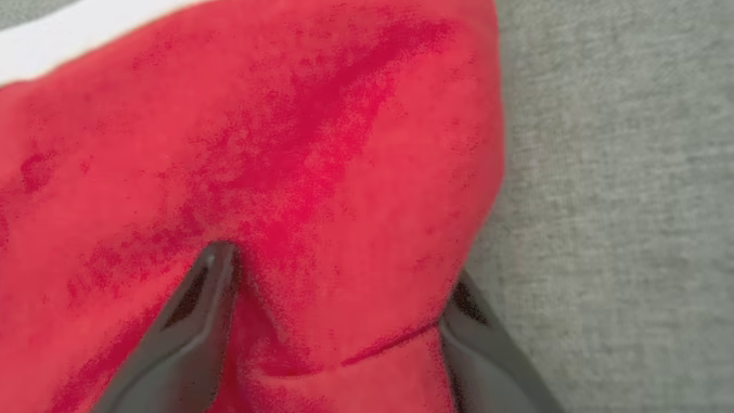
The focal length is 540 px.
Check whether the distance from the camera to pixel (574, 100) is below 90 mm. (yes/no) no
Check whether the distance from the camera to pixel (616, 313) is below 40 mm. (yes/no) no
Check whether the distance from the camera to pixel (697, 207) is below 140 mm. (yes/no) yes
